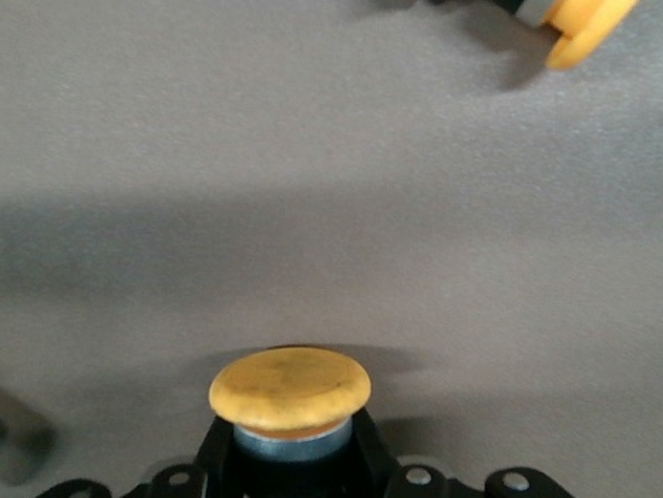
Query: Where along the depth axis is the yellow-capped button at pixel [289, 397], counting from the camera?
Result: 12.2 cm
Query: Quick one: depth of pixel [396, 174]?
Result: 14.3 cm
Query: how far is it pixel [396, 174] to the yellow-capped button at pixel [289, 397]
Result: 6.2 cm
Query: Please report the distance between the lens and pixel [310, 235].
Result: 14.8 cm
